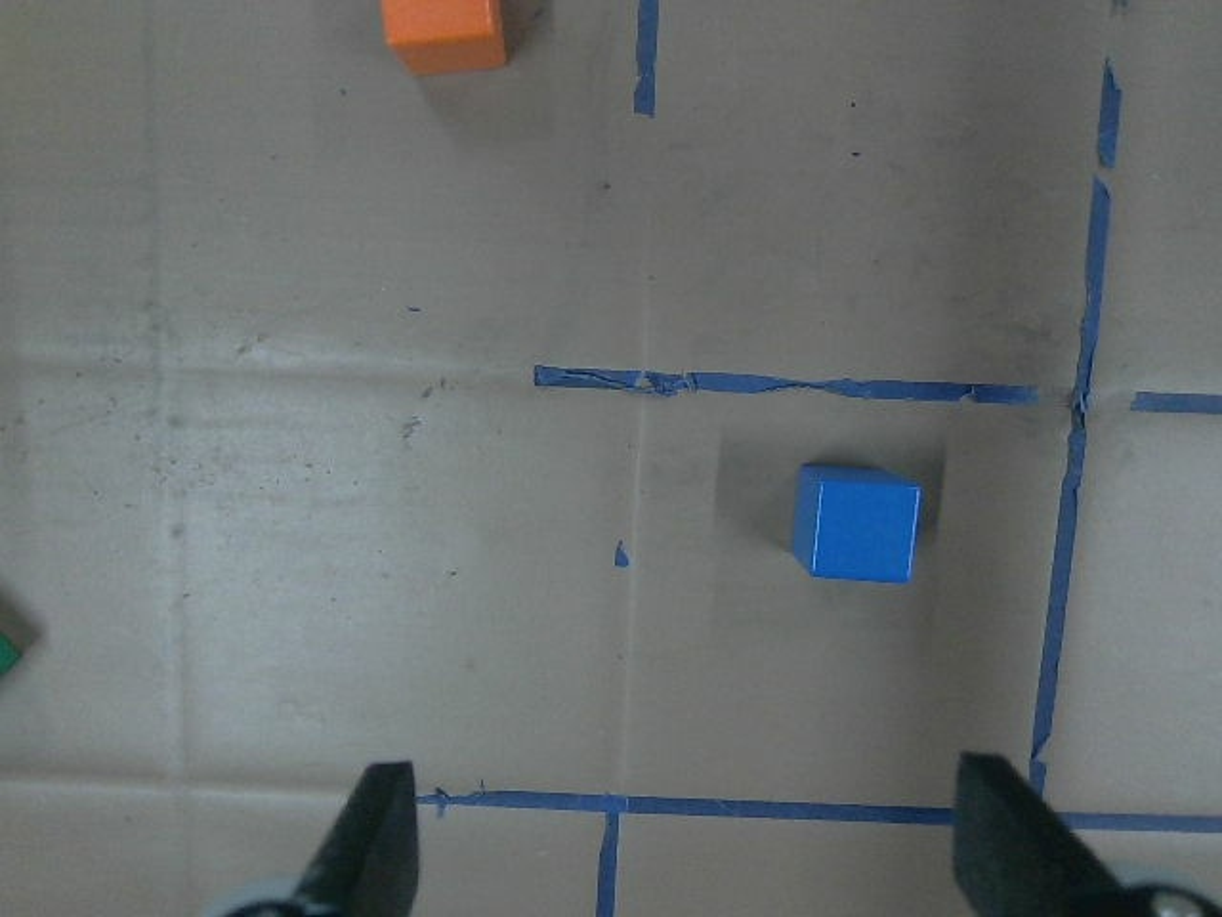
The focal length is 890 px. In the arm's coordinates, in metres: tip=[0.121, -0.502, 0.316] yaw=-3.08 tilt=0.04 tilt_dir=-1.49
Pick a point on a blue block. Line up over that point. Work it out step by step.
Blue block: at (854, 520)
Going straight down, the gripper lands at: (639, 524)
Error right in the picture ~ 0.103 m
Error up in the picture ~ 0.008 m
Picture right, in the arm's axes = (cos(yaw), sin(yaw)) = (cos(-3.08), sin(-3.08)) = (-0.998, -0.062)
Picture up, in the arm's axes = (-sin(yaw), cos(yaw)) = (0.062, -0.998)
Move = error right * picture right + error up * picture up = 0.103 * (-0.998, -0.062) + 0.008 * (0.062, -0.998) = (-0.102, -0.014) m
Target = tip + move = (0.121, -0.502) + (-0.102, -0.014) = (0.019, -0.516) m
Length of the move = sqrt((-0.102)**2 + (-0.014)**2) = 0.103 m
Lined up before the move (within 0.02 m)? 0.103 >= 0.02, so no
